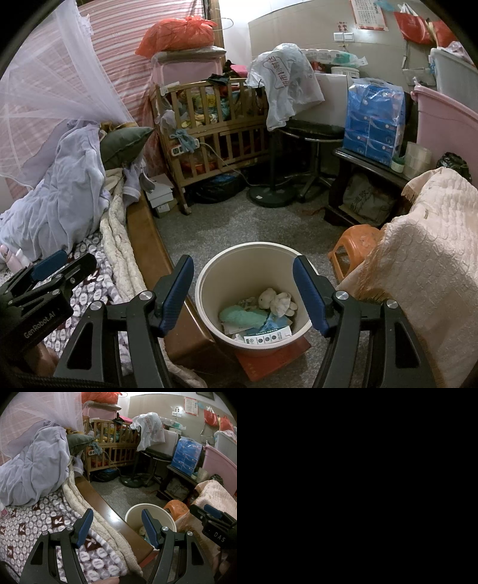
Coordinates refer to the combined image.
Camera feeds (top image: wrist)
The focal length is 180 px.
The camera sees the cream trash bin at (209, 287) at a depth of 40.0 cm.
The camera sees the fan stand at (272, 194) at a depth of 125.3 cm.
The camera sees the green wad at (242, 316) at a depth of 44.4 cm.
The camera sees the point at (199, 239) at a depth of 101.8 cm.
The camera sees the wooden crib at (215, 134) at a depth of 107.0 cm.
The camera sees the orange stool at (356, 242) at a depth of 63.0 cm.
